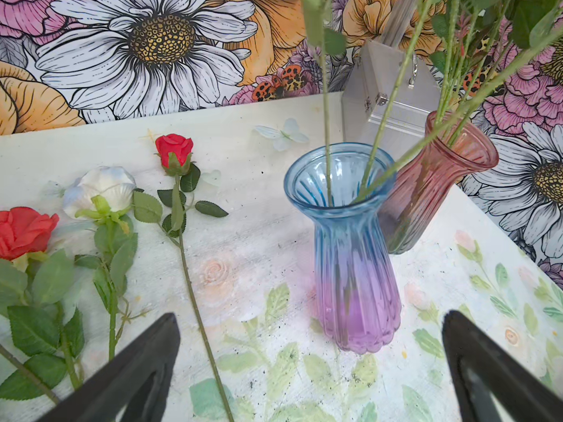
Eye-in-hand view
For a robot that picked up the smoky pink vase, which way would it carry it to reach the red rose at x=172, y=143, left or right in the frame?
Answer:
left
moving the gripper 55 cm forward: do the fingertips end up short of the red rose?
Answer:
no
